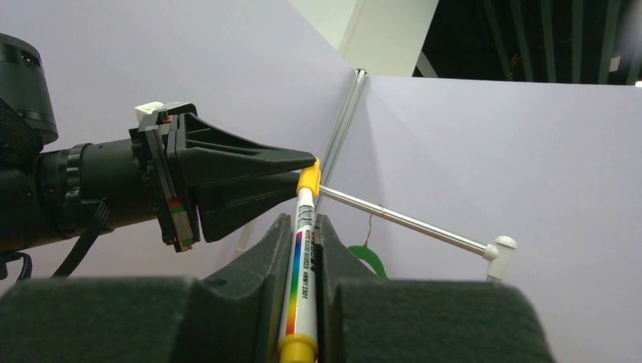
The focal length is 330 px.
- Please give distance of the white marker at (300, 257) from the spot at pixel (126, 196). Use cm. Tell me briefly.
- That's roughly 13.6 cm.
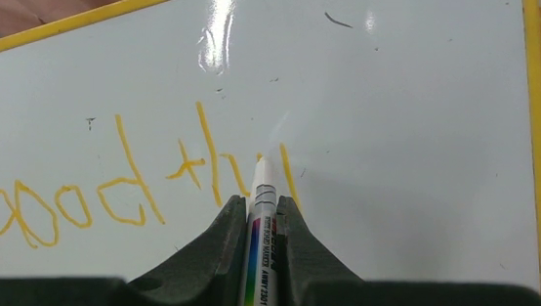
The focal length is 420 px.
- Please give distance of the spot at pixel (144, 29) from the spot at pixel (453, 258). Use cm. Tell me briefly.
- That's roughly 19.7 cm.
